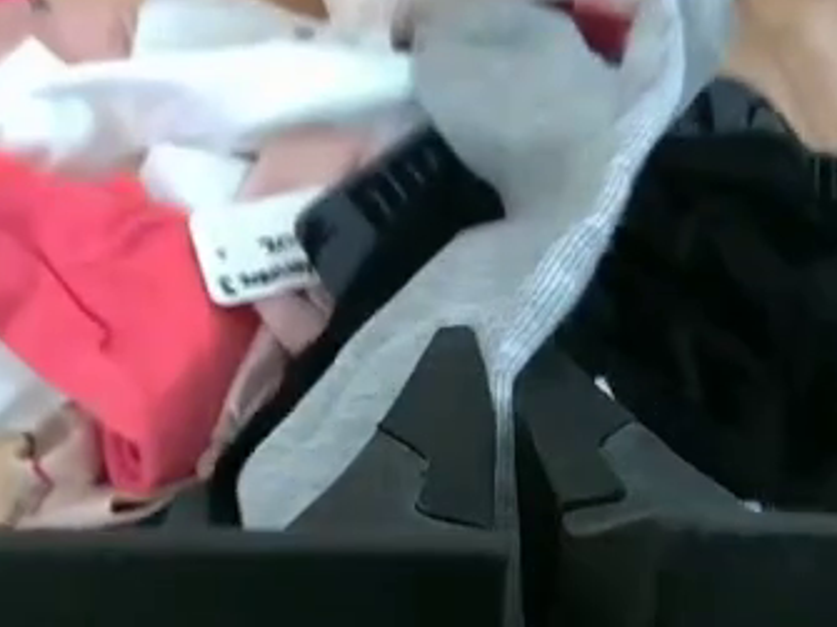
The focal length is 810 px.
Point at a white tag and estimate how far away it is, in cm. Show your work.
Position in the image: (243, 238)
Endpoints: (254, 203), (271, 292)
Apparent span = sqrt((271 - 254)^2 + (292 - 203)^2) = 91 px
Physical span ≈ 3.2 cm
Depth = focal length * physical span / apparent span = 810 * 3.2 / 91 = 28.5 cm
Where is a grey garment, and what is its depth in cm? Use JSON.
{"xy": [493, 76], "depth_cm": 27.0}
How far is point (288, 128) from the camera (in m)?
0.28
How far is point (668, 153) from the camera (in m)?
0.33
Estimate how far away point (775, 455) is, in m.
0.29
